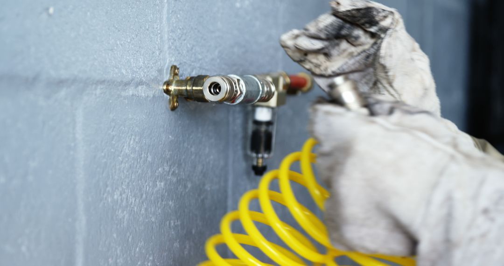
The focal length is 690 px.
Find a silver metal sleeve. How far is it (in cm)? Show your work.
Location: (238, 89)
Edge pixels: (203, 88), (275, 90)
Size in the image = √((275 − 203)² + (90 − 88)²) = 72 px
Physical size ≈ 6.3 cm
Distance = focal length × physical size / size in the image = 690 × 6.3 / 72 = 60.4 cm
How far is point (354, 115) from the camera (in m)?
0.502
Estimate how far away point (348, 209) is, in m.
0.502
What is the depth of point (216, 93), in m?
0.607
